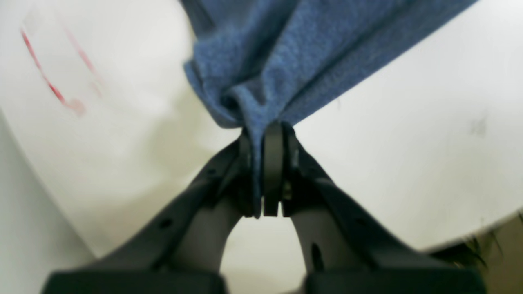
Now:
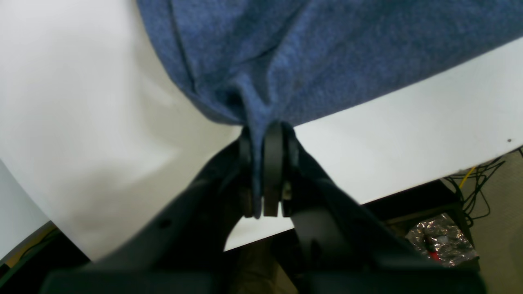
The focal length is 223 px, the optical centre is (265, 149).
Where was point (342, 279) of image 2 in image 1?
on the gripper
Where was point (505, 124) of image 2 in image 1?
[476, 212]
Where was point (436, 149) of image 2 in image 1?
[428, 228]
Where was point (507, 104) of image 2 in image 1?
[475, 199]
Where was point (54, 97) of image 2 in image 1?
[131, 176]
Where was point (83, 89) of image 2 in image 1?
[157, 172]
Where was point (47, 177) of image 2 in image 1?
[111, 235]
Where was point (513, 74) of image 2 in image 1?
[475, 179]
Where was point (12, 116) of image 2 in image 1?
[93, 187]
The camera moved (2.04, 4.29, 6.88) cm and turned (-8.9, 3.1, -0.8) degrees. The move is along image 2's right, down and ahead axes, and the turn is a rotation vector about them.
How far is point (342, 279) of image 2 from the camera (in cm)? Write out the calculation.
In image 1: it moves with the camera, so can't triangulate
Depth ≈ 4.0 cm
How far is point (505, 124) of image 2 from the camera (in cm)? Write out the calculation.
In image 1: (476, 212)
Lens distortion: too large to triangulate
Depth ≈ 13.9 cm
